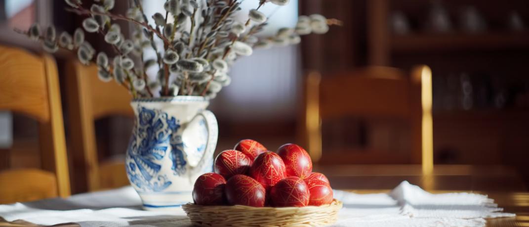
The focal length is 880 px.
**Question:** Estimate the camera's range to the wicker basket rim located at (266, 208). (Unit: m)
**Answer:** 1.188 metres

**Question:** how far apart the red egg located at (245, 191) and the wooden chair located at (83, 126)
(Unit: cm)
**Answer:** 91.5 centimetres

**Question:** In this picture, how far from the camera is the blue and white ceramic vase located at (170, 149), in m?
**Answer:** 1.404 metres

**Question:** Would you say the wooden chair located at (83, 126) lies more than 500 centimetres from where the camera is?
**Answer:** nope

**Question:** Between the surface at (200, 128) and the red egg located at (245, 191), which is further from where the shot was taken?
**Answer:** the surface at (200, 128)

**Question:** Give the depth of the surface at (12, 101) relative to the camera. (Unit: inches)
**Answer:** 70.8 inches

